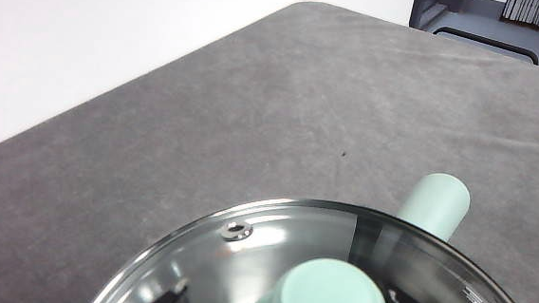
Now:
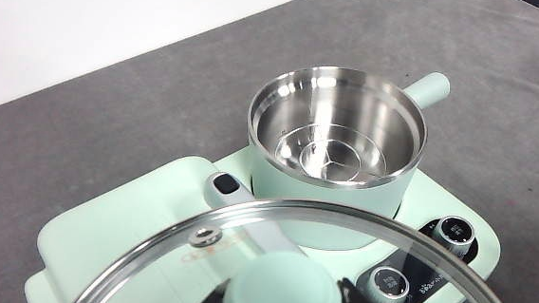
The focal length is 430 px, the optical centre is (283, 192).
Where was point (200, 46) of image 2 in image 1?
[14, 158]
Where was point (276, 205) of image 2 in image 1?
moved
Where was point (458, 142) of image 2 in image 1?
hidden
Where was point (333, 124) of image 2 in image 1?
out of view
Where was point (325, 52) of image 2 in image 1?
[219, 137]
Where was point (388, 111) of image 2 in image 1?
hidden
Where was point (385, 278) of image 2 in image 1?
out of view
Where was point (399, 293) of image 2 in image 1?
out of view
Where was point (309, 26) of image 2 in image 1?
[189, 101]
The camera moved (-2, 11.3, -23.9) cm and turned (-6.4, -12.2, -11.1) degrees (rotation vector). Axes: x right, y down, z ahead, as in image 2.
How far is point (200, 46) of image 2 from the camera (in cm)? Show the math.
Same point in image 1: (14, 158)
Lens distortion: small
Corrected for the turn = (14, 158) rotated by (6.4, 12.2, 11.1) degrees = (138, 76)
Disparity in x = 138 - 200 = -62 px
Pixels from centre = 138 - 283 = -145 px
Depth = (focal length × move right - pixels from centre × move ahead) / disparity = (430 × (-2) - (-145) × (-23.9)) / (-62) = (-860 - 3465.5) / (-62) = -4325.5 / (-62) = 69.8 cm
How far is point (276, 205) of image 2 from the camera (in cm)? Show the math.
Same point in image 1: it moved, so can't triangulate
Depth ≈ 18.8 cm
